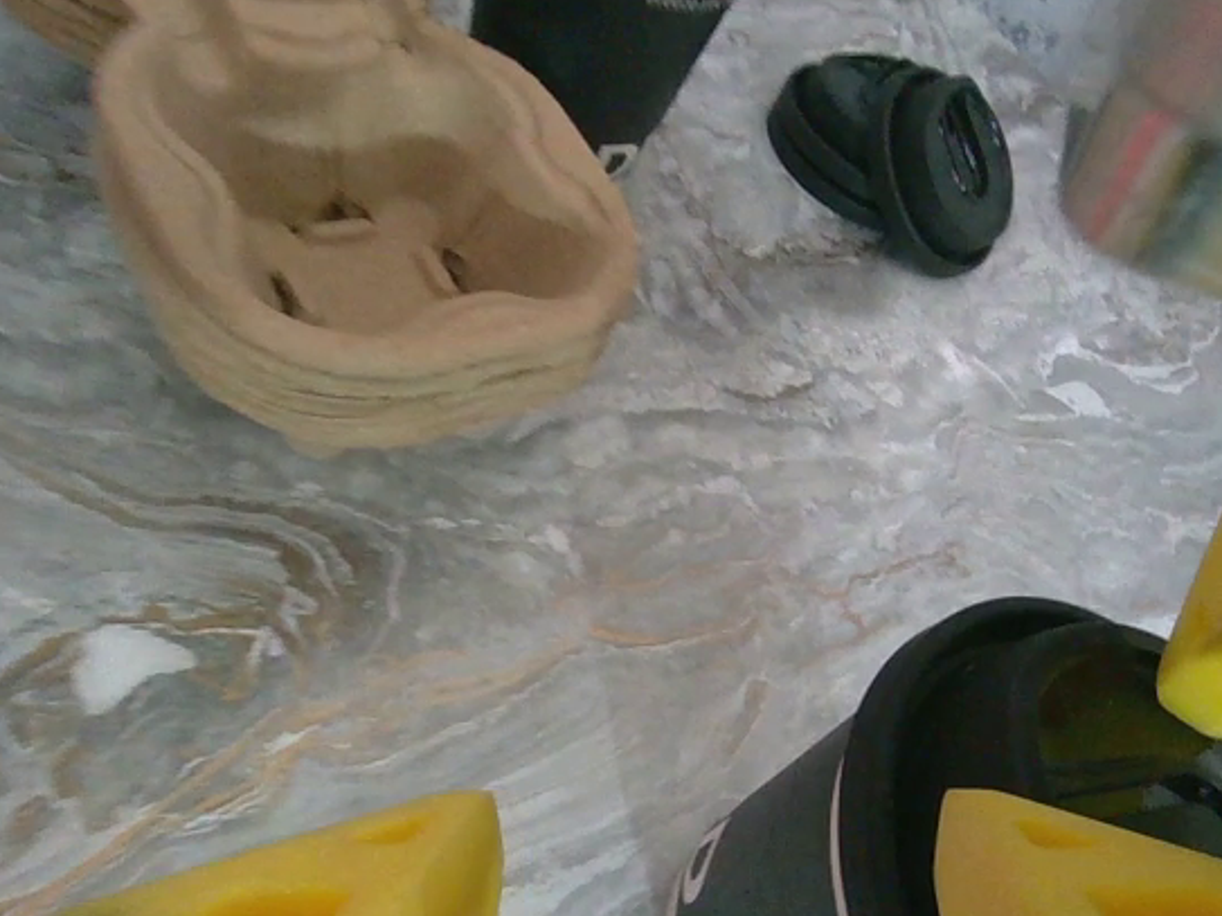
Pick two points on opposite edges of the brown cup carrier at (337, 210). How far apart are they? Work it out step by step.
Actual size ≈ 11.2 cm
Edges: (106, 210), (626, 210)
Size in pixels = 626 − 106 = 520 px
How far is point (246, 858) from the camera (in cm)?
7.4
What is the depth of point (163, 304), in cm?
17.2
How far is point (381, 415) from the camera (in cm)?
18.1
